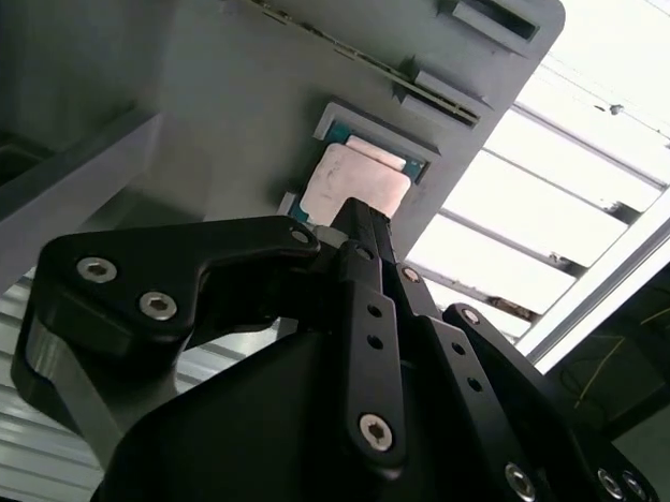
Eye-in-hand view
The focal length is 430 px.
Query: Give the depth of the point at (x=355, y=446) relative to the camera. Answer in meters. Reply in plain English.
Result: Relative to the camera, the point at (x=355, y=446) sits at a depth of 0.060 m.
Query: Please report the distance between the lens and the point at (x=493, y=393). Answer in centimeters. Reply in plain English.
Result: From the viewpoint of this photo, the point at (x=493, y=393) is 8.7 cm away.
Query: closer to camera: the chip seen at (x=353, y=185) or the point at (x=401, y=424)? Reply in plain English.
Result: Looking at the chip seen at (x=353, y=185) and the point at (x=401, y=424), what sits nearer the lens is the point at (x=401, y=424).
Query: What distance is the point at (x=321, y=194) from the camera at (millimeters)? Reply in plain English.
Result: The distance from the camera to the point at (x=321, y=194) is 201 mm.
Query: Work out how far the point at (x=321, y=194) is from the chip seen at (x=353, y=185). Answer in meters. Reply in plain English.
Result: The chip seen at (x=353, y=185) lies at a distance from the point at (x=321, y=194) of about 0.016 m.
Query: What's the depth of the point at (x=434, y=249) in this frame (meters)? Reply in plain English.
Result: From where the picture was taken, the point at (x=434, y=249) is about 0.239 m away.
